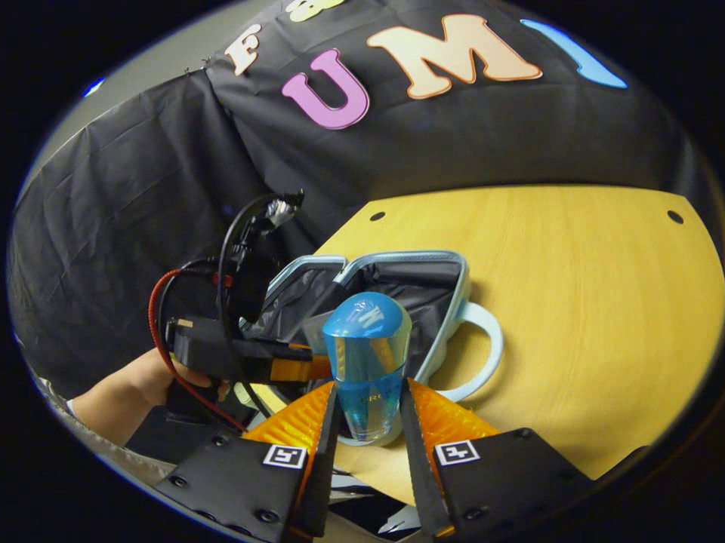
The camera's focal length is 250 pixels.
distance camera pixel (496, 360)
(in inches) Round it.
Approx. 8in
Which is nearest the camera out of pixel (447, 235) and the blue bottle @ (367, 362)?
The blue bottle @ (367, 362)
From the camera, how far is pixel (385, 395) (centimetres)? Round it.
Approx. 12cm
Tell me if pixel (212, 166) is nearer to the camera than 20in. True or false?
False
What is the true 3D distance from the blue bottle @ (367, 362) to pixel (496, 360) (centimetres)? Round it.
Approx. 19cm
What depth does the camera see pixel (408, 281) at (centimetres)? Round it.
Approx. 42cm
